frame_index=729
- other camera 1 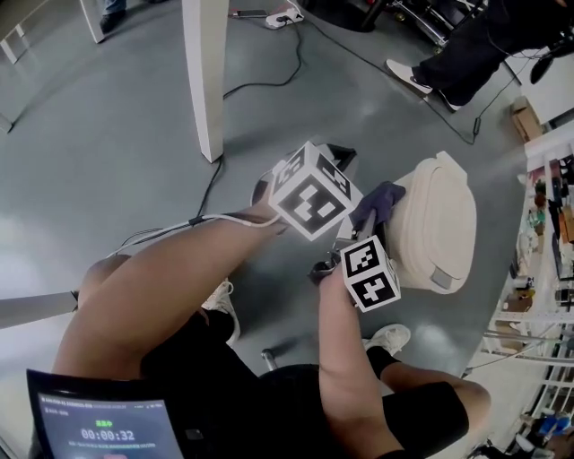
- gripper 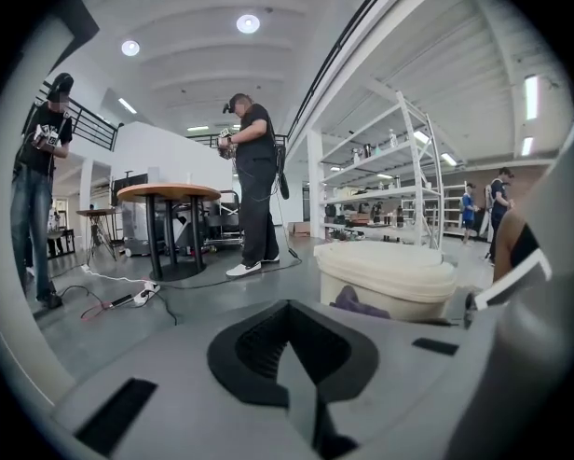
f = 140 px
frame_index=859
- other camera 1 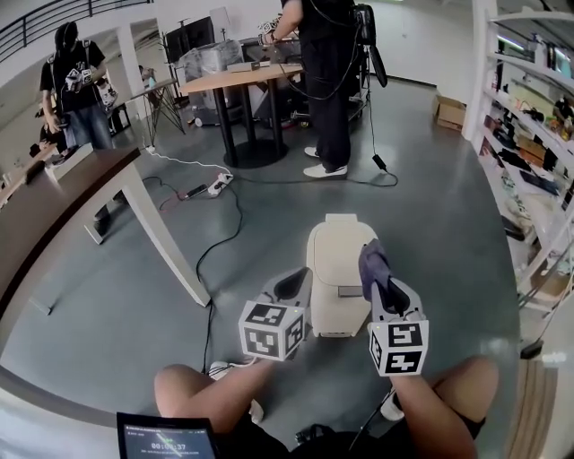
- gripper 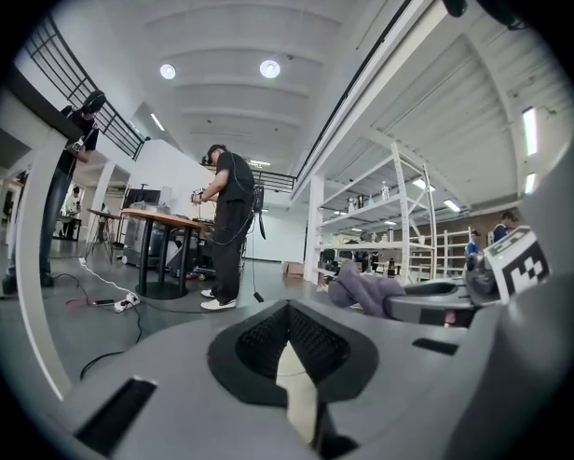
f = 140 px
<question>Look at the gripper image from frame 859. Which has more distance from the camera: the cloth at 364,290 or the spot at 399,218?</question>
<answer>The spot at 399,218</answer>
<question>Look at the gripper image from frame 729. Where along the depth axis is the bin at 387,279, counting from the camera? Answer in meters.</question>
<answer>0.18 m</answer>
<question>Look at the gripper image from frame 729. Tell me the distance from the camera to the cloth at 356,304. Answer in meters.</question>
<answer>0.17 m</answer>
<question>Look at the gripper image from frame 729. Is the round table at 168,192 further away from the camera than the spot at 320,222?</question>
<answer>No</answer>
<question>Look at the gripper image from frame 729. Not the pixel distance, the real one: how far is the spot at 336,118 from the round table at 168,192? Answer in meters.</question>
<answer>3.22 m</answer>
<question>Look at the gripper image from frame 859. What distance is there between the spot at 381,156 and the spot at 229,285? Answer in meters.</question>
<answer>3.26 m</answer>
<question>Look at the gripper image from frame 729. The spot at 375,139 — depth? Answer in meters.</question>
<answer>1.58 m</answer>
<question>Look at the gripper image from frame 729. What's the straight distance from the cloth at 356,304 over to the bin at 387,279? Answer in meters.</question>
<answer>0.06 m</answer>
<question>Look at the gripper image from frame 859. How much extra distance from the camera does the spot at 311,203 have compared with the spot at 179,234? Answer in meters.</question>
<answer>1.24 m</answer>
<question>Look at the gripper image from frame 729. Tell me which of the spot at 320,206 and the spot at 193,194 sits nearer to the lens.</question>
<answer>The spot at 193,194</answer>
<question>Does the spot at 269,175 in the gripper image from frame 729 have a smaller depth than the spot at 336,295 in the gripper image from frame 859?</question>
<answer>No</answer>
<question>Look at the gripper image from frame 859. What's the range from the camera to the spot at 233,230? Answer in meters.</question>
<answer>1.11 m</answer>
